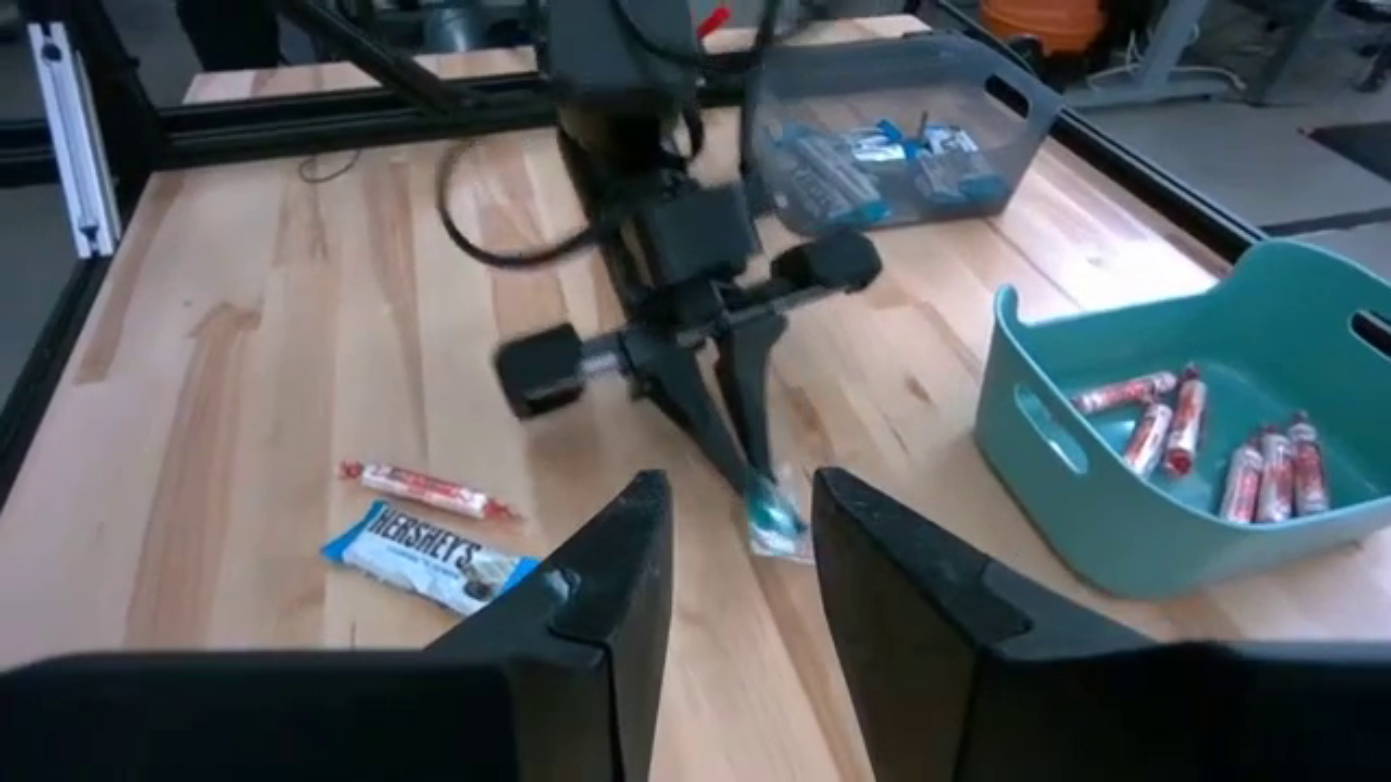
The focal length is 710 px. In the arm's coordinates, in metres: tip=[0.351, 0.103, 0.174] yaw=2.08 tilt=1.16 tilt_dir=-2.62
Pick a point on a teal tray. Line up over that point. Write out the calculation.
Teal tray: at (1283, 333)
Going straight down, the gripper lands: below the image
Error right in the image ~ 0.299 m
Error up in the image ~ 0.222 m
Image right, in the arm's axes = (cos(yaw), sin(yaw)) = (cos(2.08), sin(2.08)) = (-0.487, 0.873)
Image up, in the arm's axes = (-sin(yaw), cos(yaw)) = (-0.873, -0.487)
Move = error right * image right + error up * image up = 0.299 * (-0.487, 0.873) + 0.222 * (-0.873, -0.487) = (-0.339, 0.153) m
Goal = tip + move = (0.351, 0.103) + (-0.339, 0.153) = (0.012, 0.256) m
Length of the move = sqrt((-0.339)**2 + 0.153**2) = 0.372 m
Lined up already (within 0.02 m)? 0.372 >= 0.02, so no
